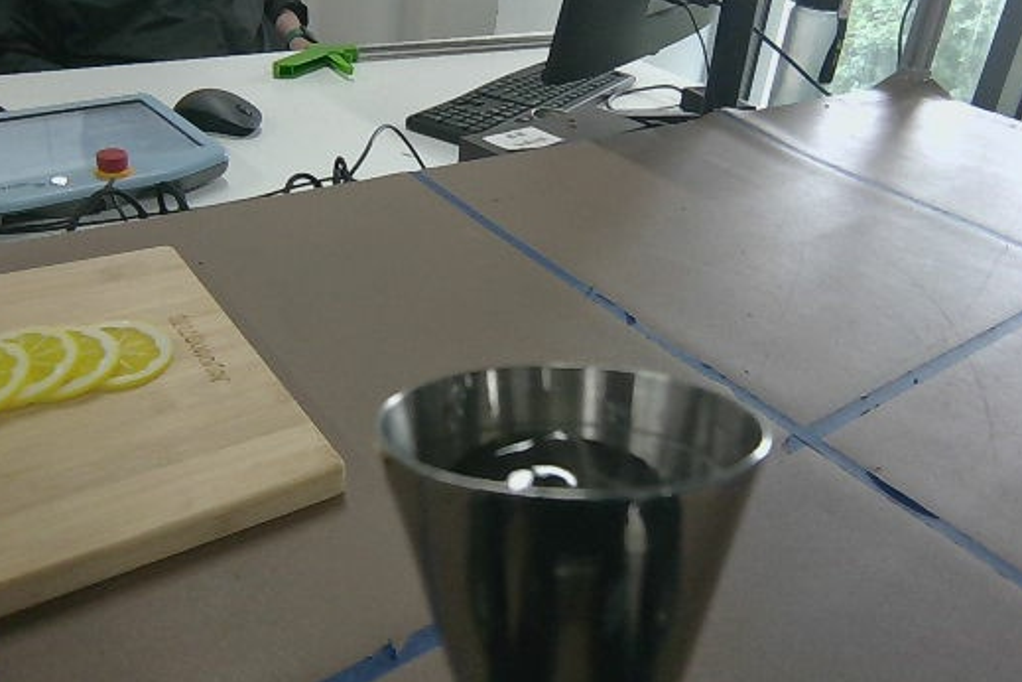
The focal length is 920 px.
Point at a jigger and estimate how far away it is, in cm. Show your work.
Location: (572, 495)
Edge pixels: (412, 541), (729, 541)
Size in the image = 729 - 412 = 317 px
Real size ~ 5.3 cm
Depth = focal length * real size / size in the image = 920 * 5.3 / 317 = 15.4 cm
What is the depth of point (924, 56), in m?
1.196
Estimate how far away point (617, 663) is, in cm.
15.0
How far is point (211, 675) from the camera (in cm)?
33.2
